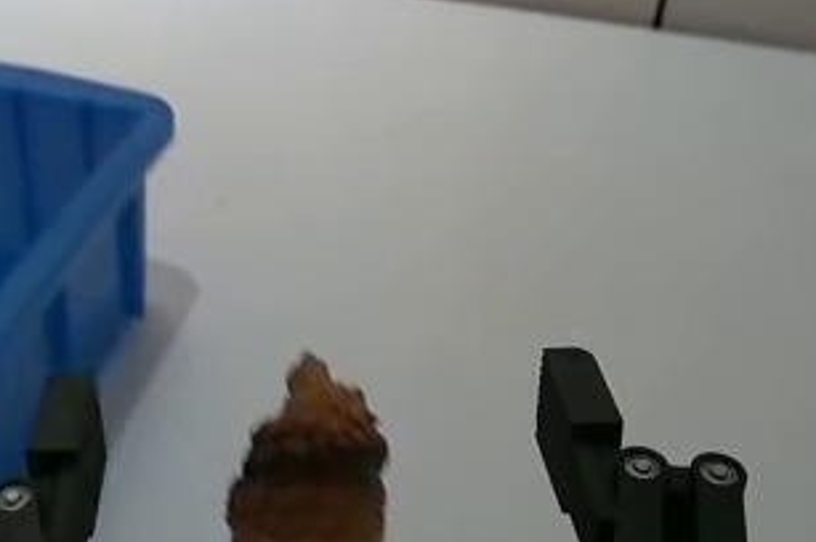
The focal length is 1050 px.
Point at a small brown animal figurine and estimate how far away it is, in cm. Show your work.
Position in the image: (301, 524)
Endpoints: (233, 485), (387, 494)
Apparent size = √((387 - 233)² + (494 - 485)²) = 154 px
True size ≈ 3.2 cm
Distance = focal length × true size / apparent size = 1050 × 3.2 / 154 = 21.8 cm
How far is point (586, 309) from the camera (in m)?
0.358
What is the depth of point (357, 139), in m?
0.441
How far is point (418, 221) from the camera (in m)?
0.396
